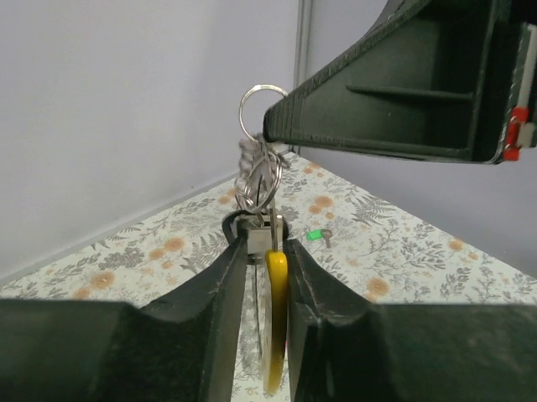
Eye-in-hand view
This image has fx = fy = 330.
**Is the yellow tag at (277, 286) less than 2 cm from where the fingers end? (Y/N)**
N

